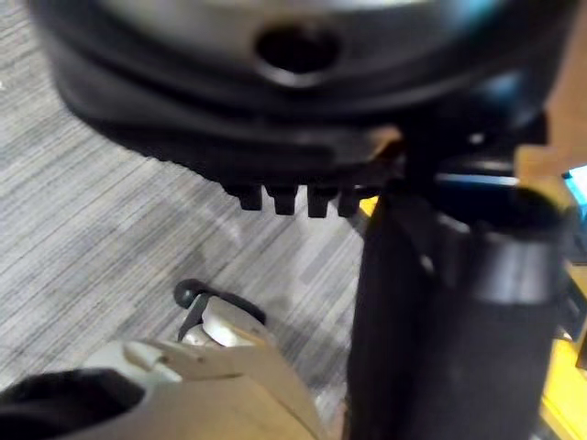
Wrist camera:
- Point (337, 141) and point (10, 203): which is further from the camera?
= point (10, 203)
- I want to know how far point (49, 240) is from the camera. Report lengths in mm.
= 513
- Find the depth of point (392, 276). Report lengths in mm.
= 49
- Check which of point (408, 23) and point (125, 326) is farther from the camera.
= point (125, 326)
